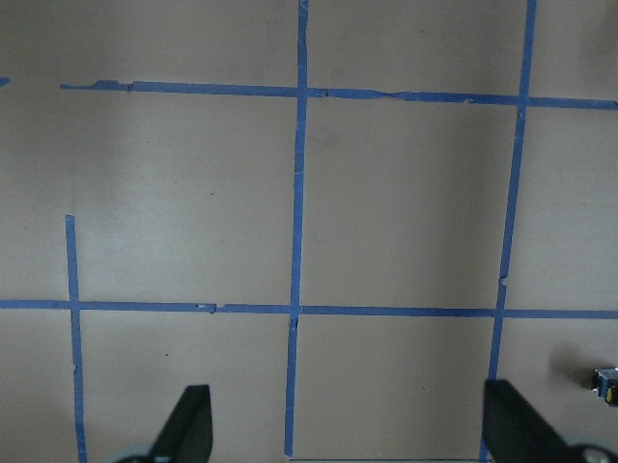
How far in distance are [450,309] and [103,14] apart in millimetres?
489

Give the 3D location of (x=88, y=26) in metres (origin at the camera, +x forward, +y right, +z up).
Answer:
(0.455, -0.227, 0.209)

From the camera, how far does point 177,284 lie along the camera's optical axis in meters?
0.504

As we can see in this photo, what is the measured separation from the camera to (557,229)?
0.509m

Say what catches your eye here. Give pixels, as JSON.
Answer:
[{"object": "small dark switch block", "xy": [606, 381]}]

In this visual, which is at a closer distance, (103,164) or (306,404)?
(103,164)

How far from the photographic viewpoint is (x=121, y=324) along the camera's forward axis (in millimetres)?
510

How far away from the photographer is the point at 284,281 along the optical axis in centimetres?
50.8

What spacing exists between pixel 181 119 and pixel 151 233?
129 millimetres

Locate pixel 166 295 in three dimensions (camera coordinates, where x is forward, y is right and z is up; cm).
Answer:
(50.6, -16.3, -7.2)

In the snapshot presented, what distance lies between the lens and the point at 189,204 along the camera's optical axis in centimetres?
48.9

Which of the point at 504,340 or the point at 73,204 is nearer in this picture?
the point at 73,204

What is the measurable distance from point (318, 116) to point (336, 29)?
3.52 inches

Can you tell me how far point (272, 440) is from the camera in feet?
1.774

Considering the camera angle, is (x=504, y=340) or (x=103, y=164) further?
(x=504, y=340)

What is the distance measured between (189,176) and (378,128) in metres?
0.209

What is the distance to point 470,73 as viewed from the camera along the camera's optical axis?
476 millimetres

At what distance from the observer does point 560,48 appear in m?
0.475
